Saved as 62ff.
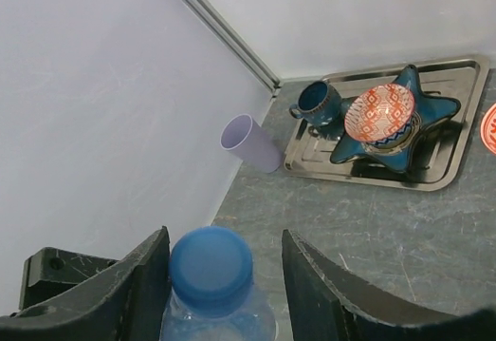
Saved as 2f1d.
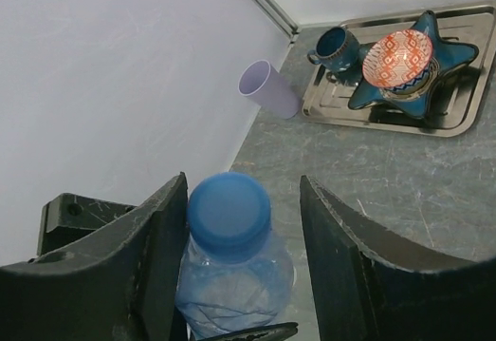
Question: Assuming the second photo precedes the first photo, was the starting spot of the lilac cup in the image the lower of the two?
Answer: No

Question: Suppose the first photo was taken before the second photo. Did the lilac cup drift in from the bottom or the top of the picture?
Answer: The bottom

